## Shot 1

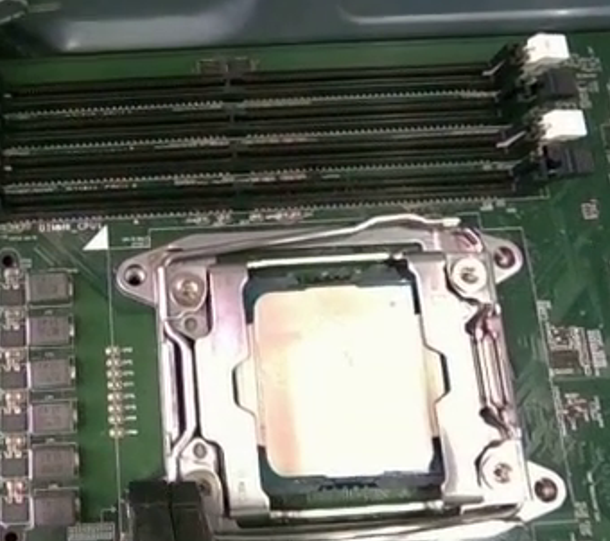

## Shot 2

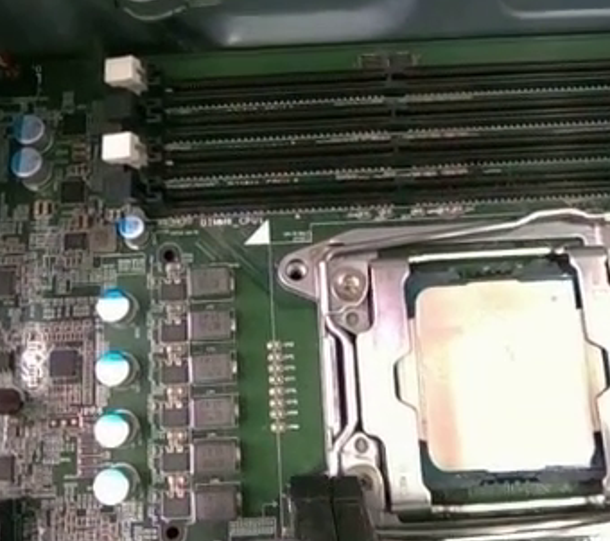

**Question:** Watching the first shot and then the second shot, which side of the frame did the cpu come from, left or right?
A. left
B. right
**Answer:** A

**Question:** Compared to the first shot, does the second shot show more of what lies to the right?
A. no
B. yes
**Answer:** A

